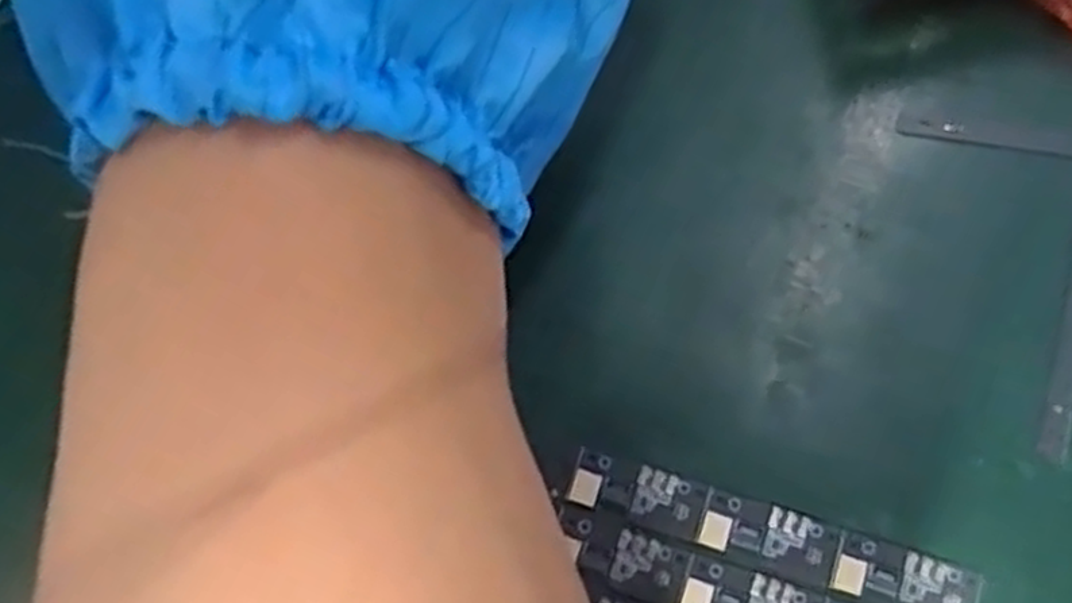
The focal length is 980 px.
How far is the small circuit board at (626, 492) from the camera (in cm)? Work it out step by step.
Edges: (572, 472), (703, 515)
Actual size ≈ 2.5 cm
Size in the image = sqrt((703 - 572)^2 + (515 - 472)^2) = 138 px
Depth = focal length * actual size / size in the image = 980 * 2.5 / 138 = 17.8 cm
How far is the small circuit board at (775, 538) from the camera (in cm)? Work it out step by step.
Edges: (699, 515), (836, 561)
Actual size ≈ 2.6 cm
Size in the image = sqrt((836 - 699)^2 + (561 - 515)^2) = 145 px
Depth = focal length * actual size / size in the image = 980 * 2.6 / 145 = 17.6 cm
